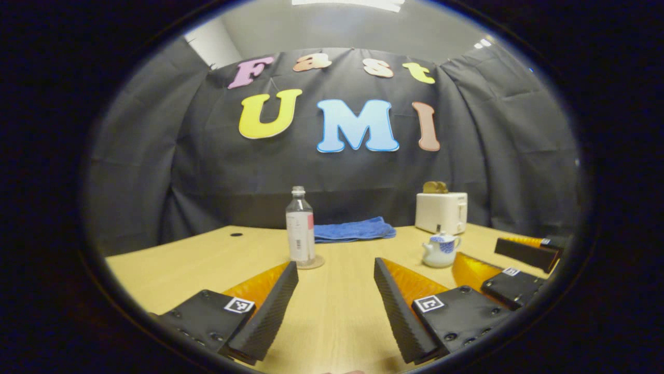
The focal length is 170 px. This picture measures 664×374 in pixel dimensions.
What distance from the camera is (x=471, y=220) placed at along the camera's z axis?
2.403 feet

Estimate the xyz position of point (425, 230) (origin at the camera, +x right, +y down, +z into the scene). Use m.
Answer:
(0.395, 0.187, 0.601)

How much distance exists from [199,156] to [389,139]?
3.178ft

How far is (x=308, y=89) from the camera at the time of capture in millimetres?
682

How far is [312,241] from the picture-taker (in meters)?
0.37

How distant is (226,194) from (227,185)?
4.8 cm

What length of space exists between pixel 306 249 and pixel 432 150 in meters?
0.79

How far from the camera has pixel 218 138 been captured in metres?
0.66

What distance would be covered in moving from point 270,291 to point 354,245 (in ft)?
1.52

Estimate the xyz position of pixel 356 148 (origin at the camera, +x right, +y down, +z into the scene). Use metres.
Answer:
(0.111, -0.211, 0.699)

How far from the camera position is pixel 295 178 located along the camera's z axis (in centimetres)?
68.9

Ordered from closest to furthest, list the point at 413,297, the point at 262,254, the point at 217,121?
1. the point at 413,297
2. the point at 262,254
3. the point at 217,121

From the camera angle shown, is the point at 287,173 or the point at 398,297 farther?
the point at 287,173

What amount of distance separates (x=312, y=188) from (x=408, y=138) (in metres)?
0.54

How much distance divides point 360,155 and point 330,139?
0.15m

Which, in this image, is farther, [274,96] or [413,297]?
[274,96]

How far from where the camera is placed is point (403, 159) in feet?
2.34

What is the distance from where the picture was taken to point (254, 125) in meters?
0.67

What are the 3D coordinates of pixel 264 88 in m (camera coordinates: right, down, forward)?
(-0.356, -0.622, 0.667)

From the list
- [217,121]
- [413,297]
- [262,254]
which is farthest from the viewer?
[217,121]

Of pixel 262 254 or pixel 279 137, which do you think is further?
pixel 279 137

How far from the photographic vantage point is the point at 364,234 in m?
0.60

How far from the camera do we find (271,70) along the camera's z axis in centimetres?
66.4
